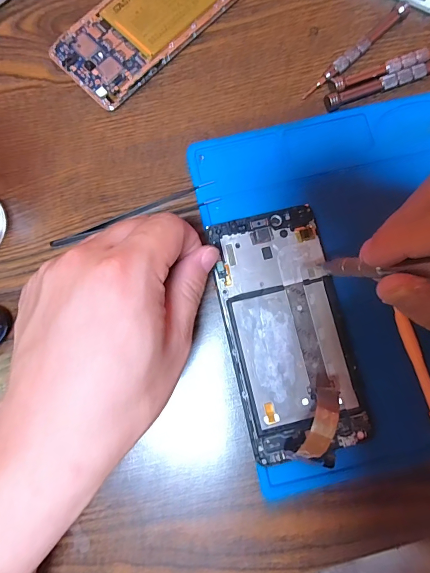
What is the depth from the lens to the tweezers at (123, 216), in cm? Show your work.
Opposite edges: (50, 247), (212, 184)
Physical size across the line of sight ~ 11.7 cm
Size in the image = sqrt((212 - 50)**2 + (247 - 184)**2) = 174 px
Focal length ~ 370 px
Distance from the camera = focal length * physical size / size in the image = 370 * 11.7 / 174 = 24.9 cm
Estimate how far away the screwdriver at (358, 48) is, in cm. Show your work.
Opposite edges: (303, 99), (407, 4)
Physical size across the line of sight ~ 10.3 cm
Size in the image = sqrt((407 - 303)**2 + (99 - 4)**2) = 141 px
Distance from the camera = focal length * physical size / size in the image = 370 * 10.3 / 141 = 27.0 cm
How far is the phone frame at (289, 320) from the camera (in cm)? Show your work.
Opposite edges: (265, 213), (324, 467)
Physical size across the line of sight ~ 16.3 cm
Size in the image = sqrt((324 - 265)**2 + (467 - 213)**2) = 261 px
Distance from the camera = focal length * physical size / size in the image = 370 * 16.3 / 261 = 23.1 cm
